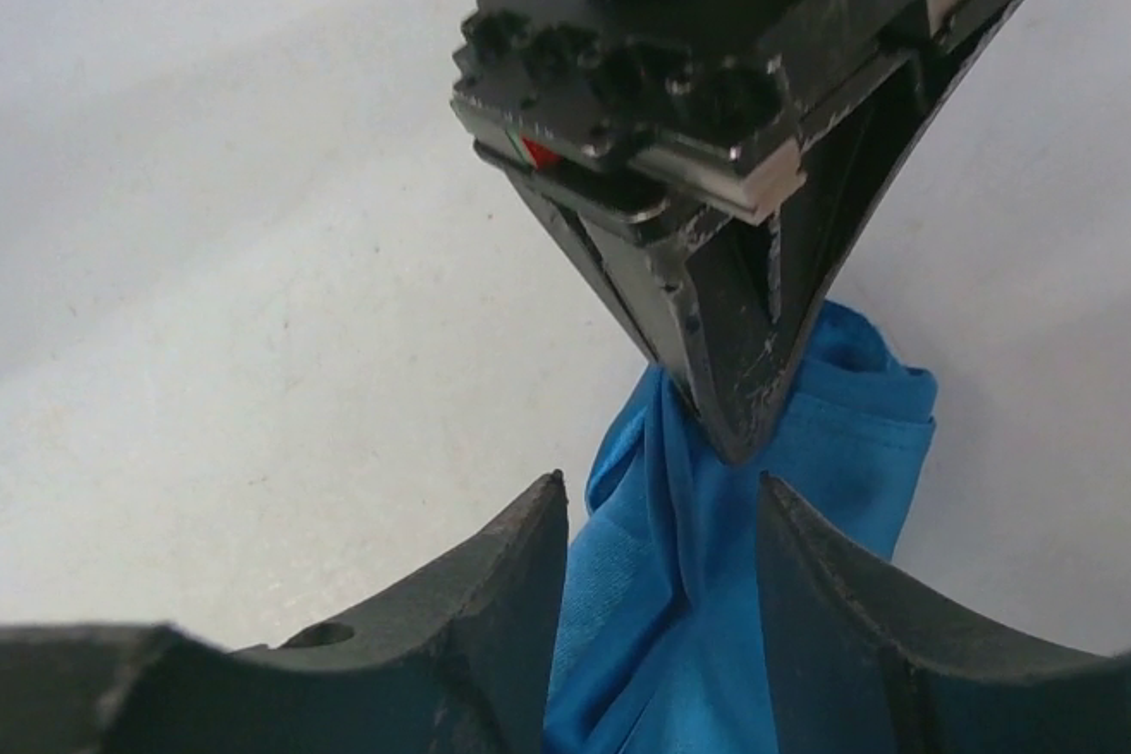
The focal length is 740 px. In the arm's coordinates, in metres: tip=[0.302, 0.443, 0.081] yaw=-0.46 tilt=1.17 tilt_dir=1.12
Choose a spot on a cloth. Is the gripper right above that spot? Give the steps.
Cloth: at (657, 722)
Spot straight below the gripper: (663, 513)
Gap right in the image: about -0.002 m
Gap up in the image: about -0.051 m
Image right, in the arm's axes = (cos(yaw), sin(yaw)) = (cos(-0.46), sin(-0.46)) = (0.896, -0.444)
Image up, in the arm's axes = (-sin(yaw), cos(yaw)) = (0.444, 0.896)
Move = gap right * image right + gap up * image up = -0.002 * (0.896, -0.444) + (-0.051) * (0.444, 0.896) = (-0.024, -0.045) m
Target = tip + move = (0.302, 0.443) + (-0.024, -0.045) = (0.278, 0.398) m
Distance to move = sqrt((-0.024)^2 + (-0.045)^2) = 0.051 m
Lined up (within 0.02 m)? 0.051 >= 0.02, so no
